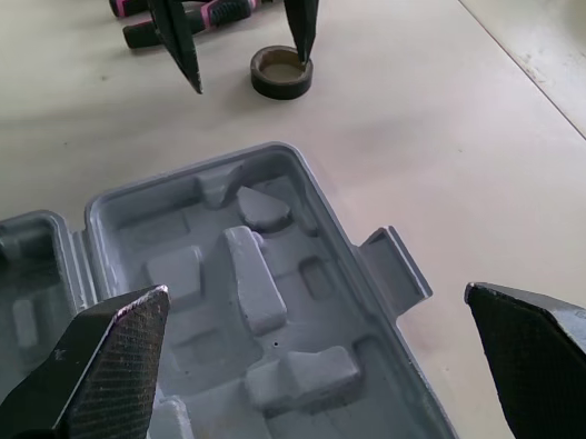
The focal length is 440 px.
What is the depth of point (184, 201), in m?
0.241
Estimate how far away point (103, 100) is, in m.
0.285
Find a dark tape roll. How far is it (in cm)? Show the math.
Position in the image: (278, 89)
Opposite edges: (250, 72), (311, 72)
Apparent size = 311 - 250 = 61 px
True size ~ 4.0 cm
Distance = focal length * true size / apparent size = 440 * 4.0 / 61 = 28.9 cm
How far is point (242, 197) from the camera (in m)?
0.236
